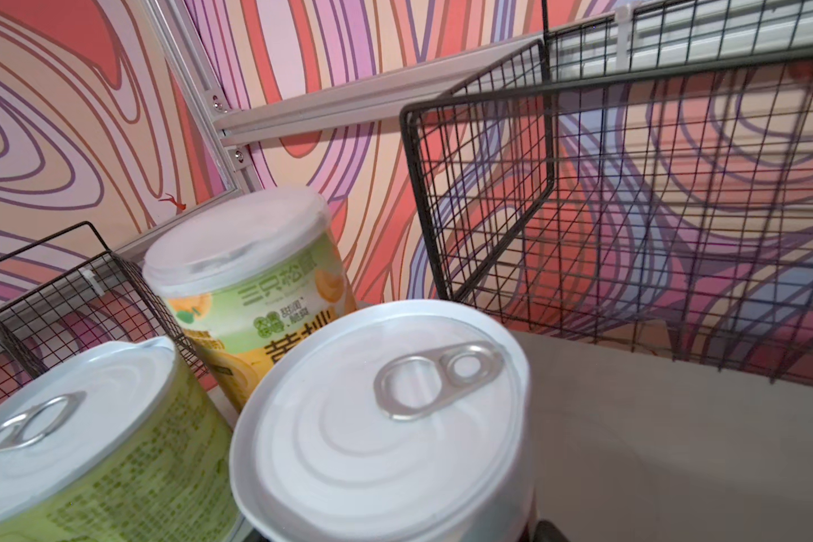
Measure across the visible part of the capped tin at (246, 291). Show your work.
Physical span ≈ 6.7 cm
Opposite edges: (185, 335), (332, 232)
Span in the image = sqrt((332 - 185)^2 + (335 - 232)^2) = 179 px
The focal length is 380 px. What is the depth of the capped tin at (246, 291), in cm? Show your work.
Depth = focal length * physical span / span in the image = 380 * 6.7 / 179 = 14.2 cm
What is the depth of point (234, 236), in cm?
13.9
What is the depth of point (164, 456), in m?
0.122
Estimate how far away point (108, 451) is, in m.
0.108
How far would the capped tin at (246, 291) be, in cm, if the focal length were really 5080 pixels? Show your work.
Depth = focal length * physical span / span in the image = 5080 * 6.7 / 179 = 190.1 cm
